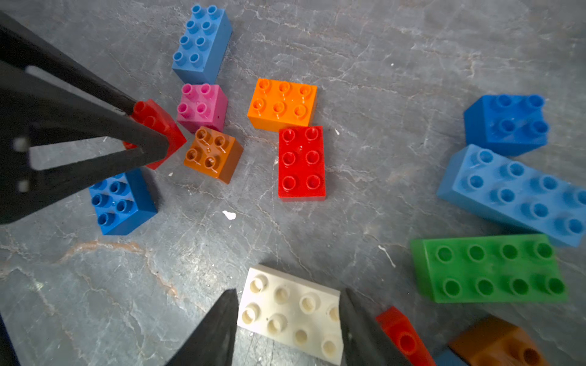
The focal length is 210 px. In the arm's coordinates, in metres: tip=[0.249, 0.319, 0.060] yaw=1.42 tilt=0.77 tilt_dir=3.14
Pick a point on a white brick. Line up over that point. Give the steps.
White brick: pixel (288, 313)
Where the gripper would land: (295, 287)
Gap right in the picture ≈ -0.004 m
Gap up in the picture ≈ -0.013 m
Picture right, in the arm's axes = (cos(yaw), sin(yaw)) = (cos(1.42), sin(1.42)) = (0.150, 0.989)
Picture up, in the arm's axes = (-sin(yaw), cos(yaw)) = (-0.989, 0.150)
Move = gap right * picture right + gap up * picture up = -0.004 * (0.150, 0.989) + (-0.013) * (-0.989, 0.150) = (0.012, -0.006) m
Goal = tip + move = (0.249, 0.319) + (0.012, -0.006) = (0.261, 0.313) m
Distance to move = sqrt(0.012^2 + (-0.006)^2) = 0.013 m
Lined up before moving (within 0.02 m)? 0.013 < 0.02, so yes
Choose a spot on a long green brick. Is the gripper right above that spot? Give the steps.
Long green brick: pixel (488, 270)
Where the gripper would land: (295, 287)
Gap right in the picture ≈ 0.105 m
Gap up in the picture ≈ 0.012 m
Picture right, in the arm's axes = (cos(yaw), sin(yaw)) = (cos(1.42), sin(1.42)) = (0.150, 0.989)
Picture up, in the arm's axes = (-sin(yaw), cos(yaw)) = (-0.989, 0.150)
Move = gap right * picture right + gap up * picture up = 0.105 * (0.150, 0.989) + 0.012 * (-0.989, 0.150) = (0.004, 0.106) m
Goal = tip + move = (0.249, 0.319) + (0.004, 0.106) = (0.253, 0.425) m
Distance to move = sqrt(0.004^2 + 0.106^2) = 0.106 m
Lined up (within 0.02 m)? 0.106 >= 0.02, so no
